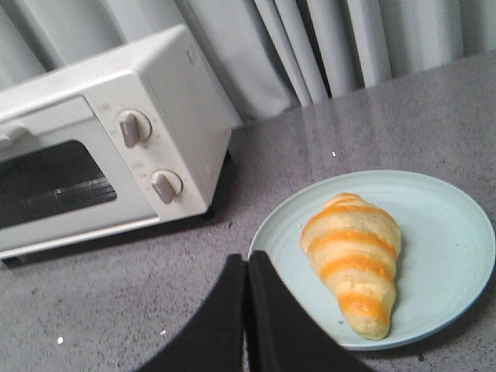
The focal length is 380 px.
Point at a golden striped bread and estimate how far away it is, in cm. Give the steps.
Position in the image: (350, 242)
Edges: (328, 287), (400, 241)
Size in pixels = sqrt((400 - 328)**2 + (287 - 241)**2) = 85 px
True size ~ 7.1 cm
Distance from the camera = focal length * true size / size in pixels = 380 * 7.1 / 85 = 31.7 cm
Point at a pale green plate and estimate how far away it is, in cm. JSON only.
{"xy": [446, 259], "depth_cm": 30.6}
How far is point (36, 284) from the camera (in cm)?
48.7
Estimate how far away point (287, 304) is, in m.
0.083
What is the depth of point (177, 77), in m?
0.444
